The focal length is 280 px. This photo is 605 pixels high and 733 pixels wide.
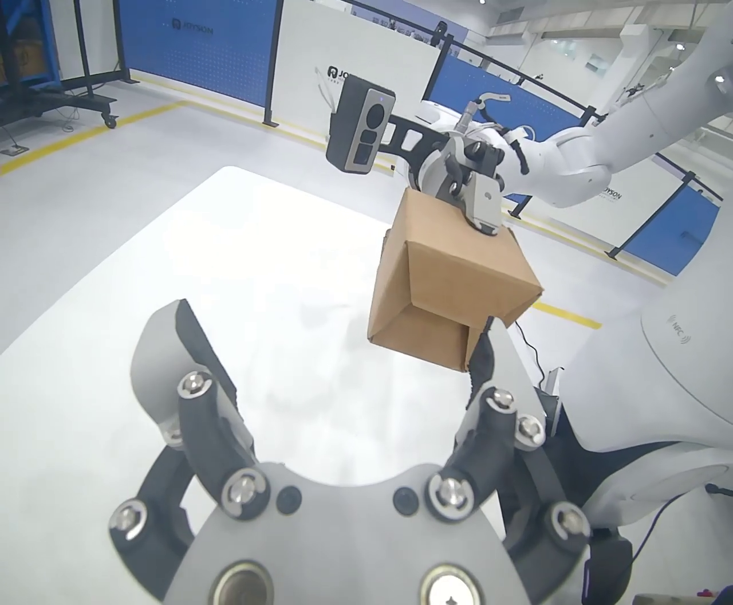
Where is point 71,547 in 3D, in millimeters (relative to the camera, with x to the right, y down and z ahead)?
(-220, 190, 185)

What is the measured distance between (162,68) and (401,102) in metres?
2.417

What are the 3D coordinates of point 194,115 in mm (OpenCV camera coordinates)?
(-1443, -1777, 2425)

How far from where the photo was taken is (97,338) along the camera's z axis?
304 millimetres

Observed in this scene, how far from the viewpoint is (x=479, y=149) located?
201 mm

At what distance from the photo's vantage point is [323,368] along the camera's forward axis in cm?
38.5

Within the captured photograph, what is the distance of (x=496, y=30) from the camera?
344.7 cm

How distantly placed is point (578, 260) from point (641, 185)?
1.110 m

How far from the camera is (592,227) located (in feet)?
10.339

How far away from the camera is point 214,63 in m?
2.473

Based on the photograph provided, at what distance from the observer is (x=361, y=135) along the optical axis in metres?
0.218

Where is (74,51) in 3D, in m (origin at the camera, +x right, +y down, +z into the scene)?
(-2.325, -2.156, 1.956)

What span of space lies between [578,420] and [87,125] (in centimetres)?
303.3

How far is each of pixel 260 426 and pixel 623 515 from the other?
71.4 cm

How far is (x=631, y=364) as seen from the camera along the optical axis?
1.152ft

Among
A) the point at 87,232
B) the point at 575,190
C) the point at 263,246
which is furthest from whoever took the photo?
the point at 87,232

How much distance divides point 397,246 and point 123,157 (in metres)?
2.276

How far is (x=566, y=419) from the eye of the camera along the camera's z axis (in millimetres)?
641

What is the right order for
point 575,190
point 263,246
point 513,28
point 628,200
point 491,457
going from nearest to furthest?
point 491,457
point 575,190
point 263,246
point 628,200
point 513,28

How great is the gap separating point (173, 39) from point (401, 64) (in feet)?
7.064

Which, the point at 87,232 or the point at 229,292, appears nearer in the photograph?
the point at 229,292

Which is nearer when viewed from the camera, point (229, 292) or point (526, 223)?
point (229, 292)

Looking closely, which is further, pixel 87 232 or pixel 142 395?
pixel 87 232
